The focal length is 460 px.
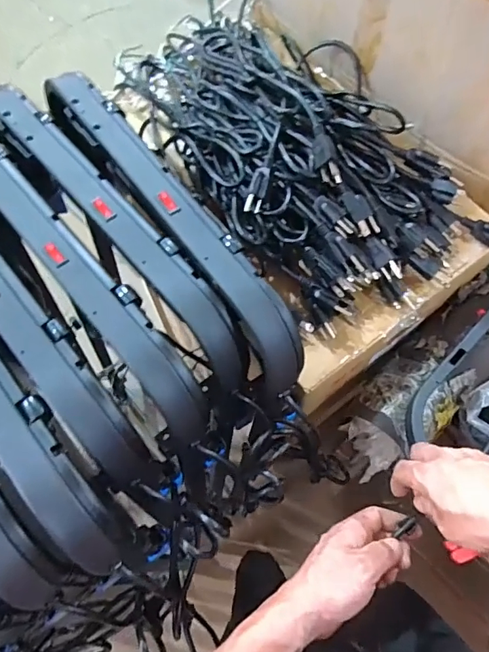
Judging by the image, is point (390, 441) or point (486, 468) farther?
point (390, 441)

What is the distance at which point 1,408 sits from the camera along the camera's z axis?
0.384m

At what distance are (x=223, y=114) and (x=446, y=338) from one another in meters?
0.411

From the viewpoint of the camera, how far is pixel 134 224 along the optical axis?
0.461 meters

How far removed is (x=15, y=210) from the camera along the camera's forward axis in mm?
458

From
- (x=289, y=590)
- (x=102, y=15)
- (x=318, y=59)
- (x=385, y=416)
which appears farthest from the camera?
(x=102, y=15)

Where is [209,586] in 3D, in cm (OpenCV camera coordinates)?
(-9.6, 71.5, 127.4)

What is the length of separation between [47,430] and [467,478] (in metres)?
0.361

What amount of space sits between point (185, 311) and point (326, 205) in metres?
0.209

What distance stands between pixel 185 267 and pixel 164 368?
0.335 feet

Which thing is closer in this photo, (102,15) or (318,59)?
(318,59)

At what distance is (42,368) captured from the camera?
395 millimetres

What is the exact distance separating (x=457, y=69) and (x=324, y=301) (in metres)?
0.305

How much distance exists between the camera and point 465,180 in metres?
0.604

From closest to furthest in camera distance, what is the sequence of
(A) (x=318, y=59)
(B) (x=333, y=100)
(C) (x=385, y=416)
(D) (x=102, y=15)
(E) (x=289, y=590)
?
(E) (x=289, y=590) < (C) (x=385, y=416) < (B) (x=333, y=100) < (A) (x=318, y=59) < (D) (x=102, y=15)

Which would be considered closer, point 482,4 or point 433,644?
point 482,4

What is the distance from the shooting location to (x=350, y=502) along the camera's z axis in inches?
51.01

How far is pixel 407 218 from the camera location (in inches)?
22.01

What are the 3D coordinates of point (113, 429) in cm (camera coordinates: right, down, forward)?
(-11.0, 8.7, 38.9)

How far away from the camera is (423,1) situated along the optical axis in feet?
1.674

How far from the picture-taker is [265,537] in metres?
1.292

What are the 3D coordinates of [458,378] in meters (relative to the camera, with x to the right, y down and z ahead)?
(0.269, 0.066, 0.584)

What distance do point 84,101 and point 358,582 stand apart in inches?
22.24
